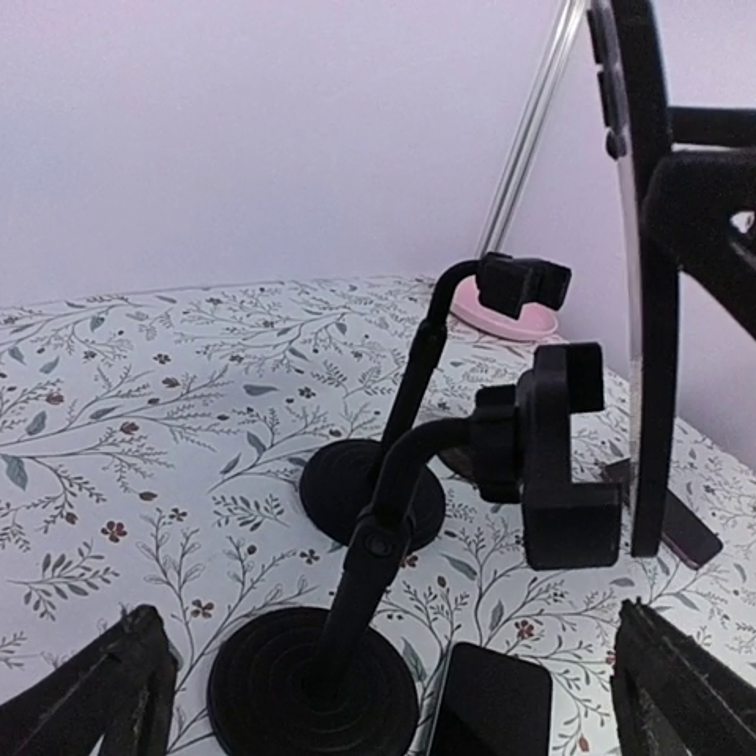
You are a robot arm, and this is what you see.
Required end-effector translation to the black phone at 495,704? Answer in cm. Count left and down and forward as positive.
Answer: (-6.0, 20.0, 9.4)
